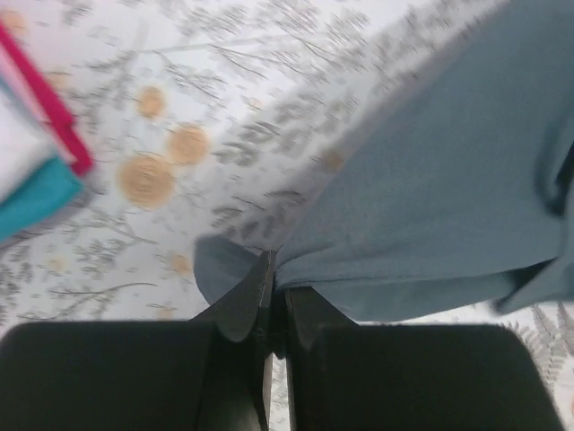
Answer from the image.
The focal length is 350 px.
Q1. Which one is closer up, pixel (66, 397) or pixel (138, 28)?
a. pixel (138, 28)
b. pixel (66, 397)
A1. b.

Q2. Measure the straight-line distance from pixel (56, 124) to pixel (445, 17).
a. 156 mm
b. 89 mm
c. 276 mm
A2. c.

Q3. Depth of pixel (430, 153) from the viewer?
a. 221 mm
b. 106 mm
A3. a.

